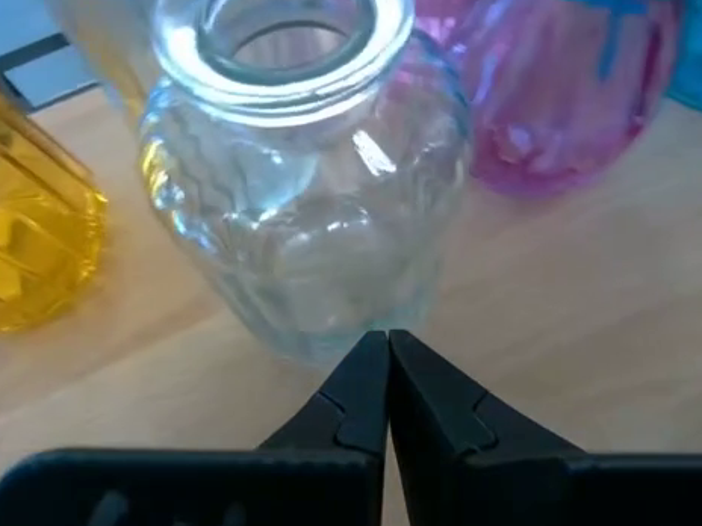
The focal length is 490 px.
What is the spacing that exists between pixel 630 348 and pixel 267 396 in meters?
0.107

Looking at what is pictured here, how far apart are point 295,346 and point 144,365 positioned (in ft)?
0.155

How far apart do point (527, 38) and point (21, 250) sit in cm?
14.0

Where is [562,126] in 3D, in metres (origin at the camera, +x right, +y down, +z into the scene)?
(0.051, -0.033, 0.119)

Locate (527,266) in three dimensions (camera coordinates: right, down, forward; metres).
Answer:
(0.055, 0.001, 0.154)

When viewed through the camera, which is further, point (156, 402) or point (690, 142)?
point (690, 142)

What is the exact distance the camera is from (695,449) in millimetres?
132

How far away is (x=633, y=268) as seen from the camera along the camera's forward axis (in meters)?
0.153

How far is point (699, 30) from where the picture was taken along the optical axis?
15.6 cm

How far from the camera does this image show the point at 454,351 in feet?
0.475

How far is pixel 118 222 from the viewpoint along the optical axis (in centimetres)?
16.6

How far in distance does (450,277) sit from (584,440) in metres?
0.059

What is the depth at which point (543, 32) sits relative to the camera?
106 millimetres

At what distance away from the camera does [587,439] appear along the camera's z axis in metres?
0.134

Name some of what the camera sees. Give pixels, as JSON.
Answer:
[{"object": "clear vase", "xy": [298, 189]}]

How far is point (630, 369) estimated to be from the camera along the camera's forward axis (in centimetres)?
14.1

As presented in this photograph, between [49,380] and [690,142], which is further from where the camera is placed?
[690,142]

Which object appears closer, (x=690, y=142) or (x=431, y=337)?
(x=431, y=337)
